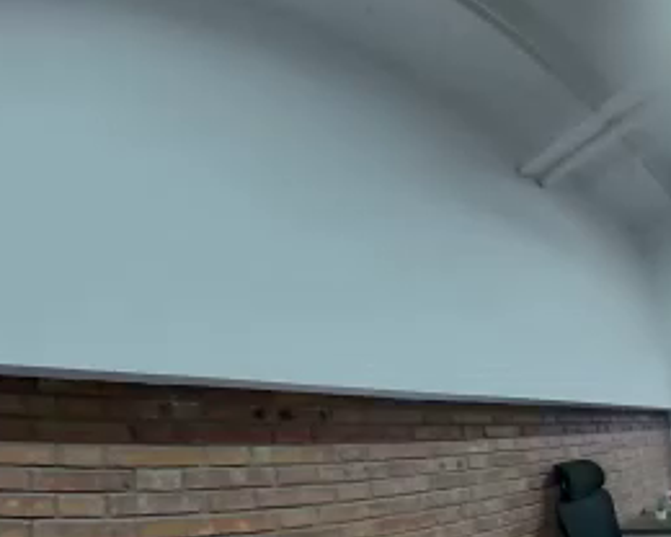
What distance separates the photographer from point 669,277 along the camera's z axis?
103.21 inches

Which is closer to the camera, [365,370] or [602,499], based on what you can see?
[365,370]

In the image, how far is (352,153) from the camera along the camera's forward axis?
1490 mm

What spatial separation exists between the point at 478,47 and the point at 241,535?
231.7cm

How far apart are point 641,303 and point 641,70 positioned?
5.272 ft

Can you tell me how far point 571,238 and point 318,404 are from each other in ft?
6.292

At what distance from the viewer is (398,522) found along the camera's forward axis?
0.994 metres

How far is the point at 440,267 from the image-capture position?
4.667 ft

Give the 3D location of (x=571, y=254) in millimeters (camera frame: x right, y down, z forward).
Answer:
(1347, -145, 2080)

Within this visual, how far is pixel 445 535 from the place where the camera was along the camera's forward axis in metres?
1.032

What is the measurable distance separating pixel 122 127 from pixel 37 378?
709 mm

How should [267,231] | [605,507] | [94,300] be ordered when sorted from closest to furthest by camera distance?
[94,300]
[267,231]
[605,507]

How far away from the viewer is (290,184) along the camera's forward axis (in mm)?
1267

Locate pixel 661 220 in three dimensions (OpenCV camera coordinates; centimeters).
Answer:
(270.8, -58.4, 278.1)

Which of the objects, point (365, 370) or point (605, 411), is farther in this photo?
point (605, 411)

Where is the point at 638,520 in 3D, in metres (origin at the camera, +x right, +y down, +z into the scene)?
(1.663, 1.260, 1.439)

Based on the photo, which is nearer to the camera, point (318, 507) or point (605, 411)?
point (318, 507)

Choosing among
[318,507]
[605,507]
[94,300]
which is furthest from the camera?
[605,507]

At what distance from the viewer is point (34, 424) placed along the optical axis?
749 mm

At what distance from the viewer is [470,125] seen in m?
2.122

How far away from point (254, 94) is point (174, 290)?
814 mm

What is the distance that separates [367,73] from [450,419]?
5.115 ft

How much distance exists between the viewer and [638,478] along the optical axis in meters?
1.740
